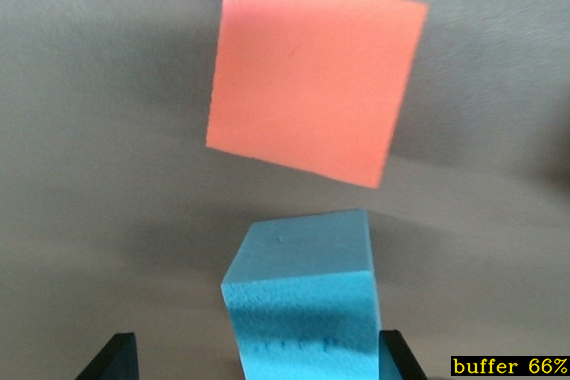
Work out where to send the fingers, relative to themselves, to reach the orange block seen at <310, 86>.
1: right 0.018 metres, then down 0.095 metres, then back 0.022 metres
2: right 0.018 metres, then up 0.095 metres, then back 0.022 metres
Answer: 2
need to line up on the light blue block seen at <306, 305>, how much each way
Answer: right 0.018 metres, then up 0.018 metres
